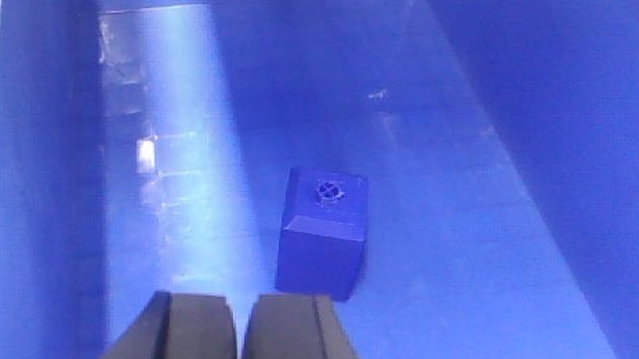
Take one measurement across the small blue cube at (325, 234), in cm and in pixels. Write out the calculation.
Actual size ≈ 4.5 cm
Edge pixels: (280, 229), (366, 240)
Size in pixels = √((366 - 280)² + (240 - 229)²) = 87 px
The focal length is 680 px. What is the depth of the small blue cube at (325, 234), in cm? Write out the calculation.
Distance = focal length × actual size / size in pixels = 680 × 4.5 / 87 = 35.2 cm
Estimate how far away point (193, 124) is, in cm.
50.5
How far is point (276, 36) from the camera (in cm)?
56.6
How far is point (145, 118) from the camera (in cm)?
51.0
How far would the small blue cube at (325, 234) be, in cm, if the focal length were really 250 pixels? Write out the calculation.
Distance = focal length × actual size / size in pixels = 250 × 4.5 / 87 = 12.9 cm
